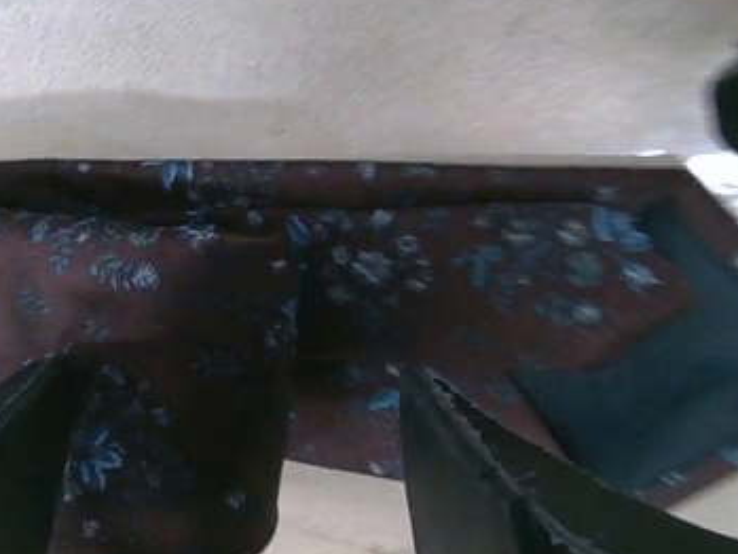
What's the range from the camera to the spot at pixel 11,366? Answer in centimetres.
about 14.7 centimeters
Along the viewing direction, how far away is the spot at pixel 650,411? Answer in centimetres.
about 17.1 centimeters
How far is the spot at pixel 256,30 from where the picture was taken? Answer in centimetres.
about 16.2 centimeters
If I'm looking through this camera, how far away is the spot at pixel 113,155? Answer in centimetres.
about 17.7 centimeters
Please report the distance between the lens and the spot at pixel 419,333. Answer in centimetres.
about 16.9 centimeters
